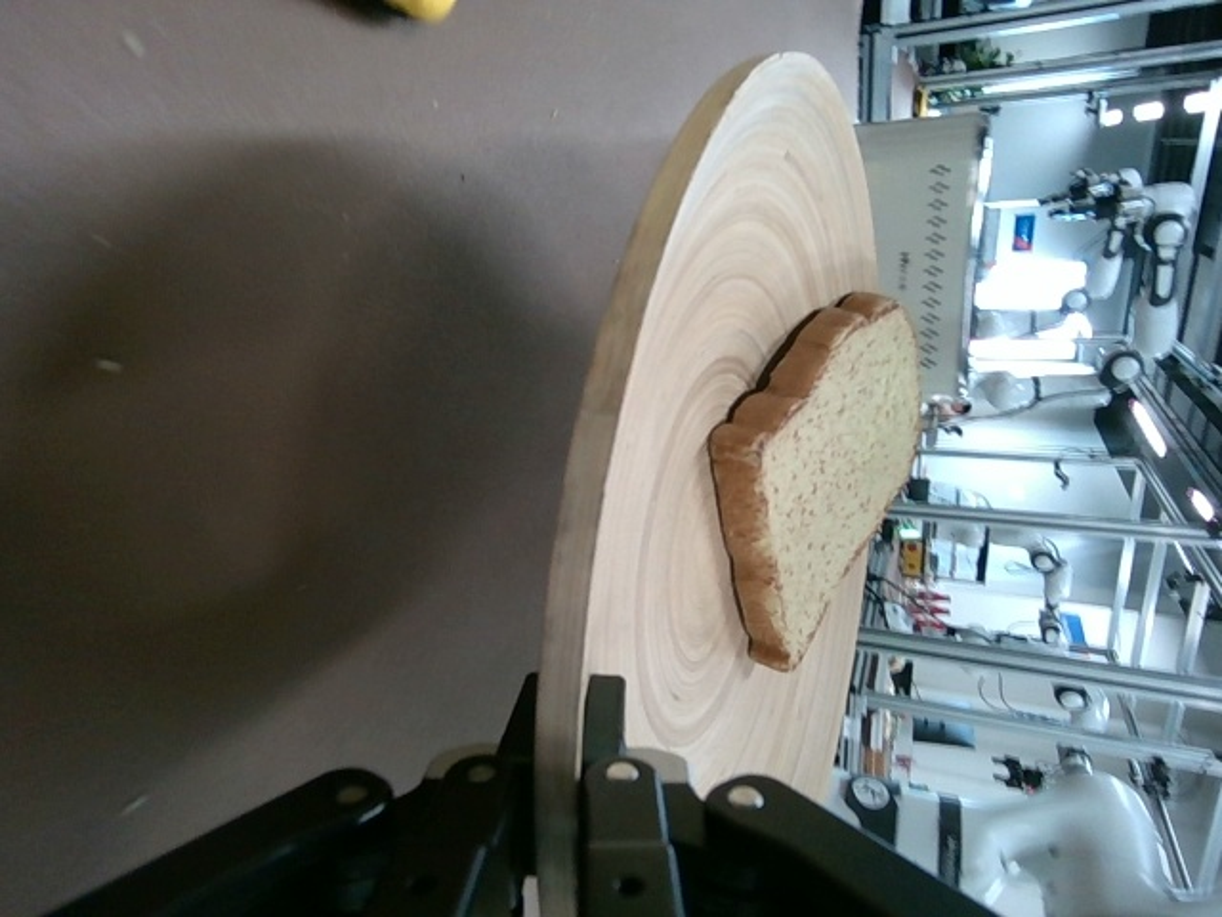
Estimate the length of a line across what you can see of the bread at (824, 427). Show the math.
Real span ≈ 12.0 cm
Edges: (733, 586), (895, 305)
Apparent span = √((895 − 733)² + (586 − 305)²) = 324 px
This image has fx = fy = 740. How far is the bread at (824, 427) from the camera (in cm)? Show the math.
Distance from the camera = focal length × real span / apparent span = 740 × 12.0 / 324 = 27.4 cm
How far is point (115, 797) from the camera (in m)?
0.159
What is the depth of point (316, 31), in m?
0.193
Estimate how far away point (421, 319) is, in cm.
24.0
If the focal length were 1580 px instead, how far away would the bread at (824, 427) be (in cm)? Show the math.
Distance from the camera = focal length × real span / apparent span = 1580 × 12.0 / 324 = 58.5 cm
